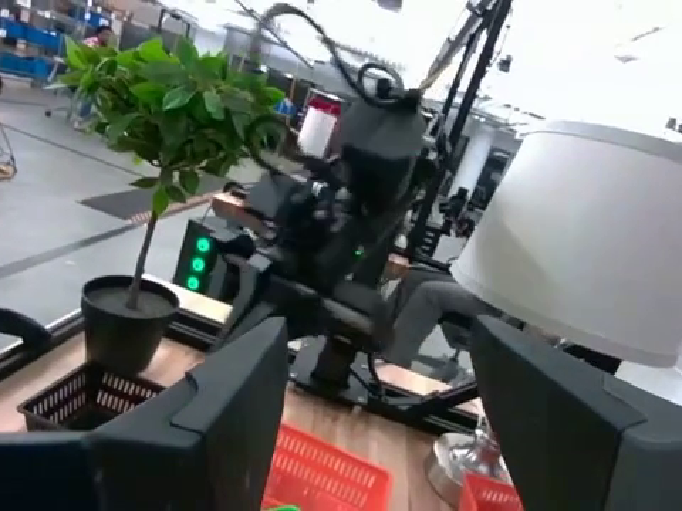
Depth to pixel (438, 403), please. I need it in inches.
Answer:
Roughly 28.0 in
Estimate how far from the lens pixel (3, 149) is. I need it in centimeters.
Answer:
Roughly 405.4 cm
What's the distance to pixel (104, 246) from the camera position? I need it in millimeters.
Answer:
Roughly 3038 mm
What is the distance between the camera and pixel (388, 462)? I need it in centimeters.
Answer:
Roughly 62.0 cm
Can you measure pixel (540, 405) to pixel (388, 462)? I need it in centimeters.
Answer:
Roughly 60.3 cm
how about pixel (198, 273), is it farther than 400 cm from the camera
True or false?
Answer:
False
